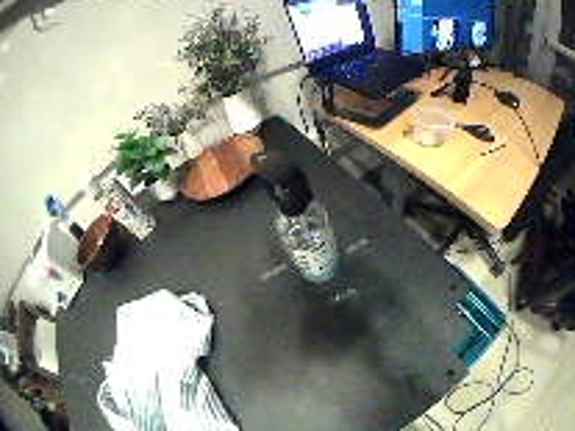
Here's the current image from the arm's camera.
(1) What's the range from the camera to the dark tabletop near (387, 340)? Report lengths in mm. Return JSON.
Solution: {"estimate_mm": 254}
